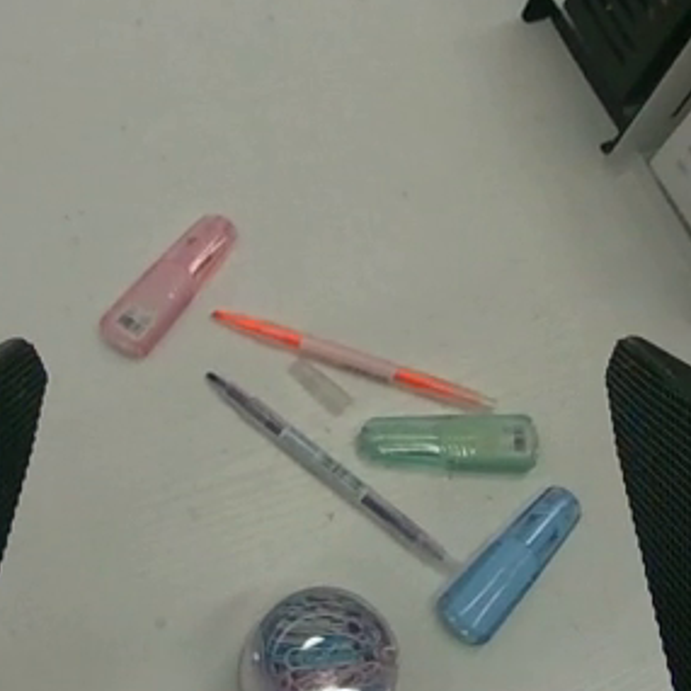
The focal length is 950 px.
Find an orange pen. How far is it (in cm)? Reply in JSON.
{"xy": [316, 350], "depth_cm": 45.9}
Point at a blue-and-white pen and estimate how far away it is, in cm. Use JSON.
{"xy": [343, 483], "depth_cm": 43.1}
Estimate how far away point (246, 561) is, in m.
0.414
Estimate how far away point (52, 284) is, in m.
0.456
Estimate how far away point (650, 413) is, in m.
0.130
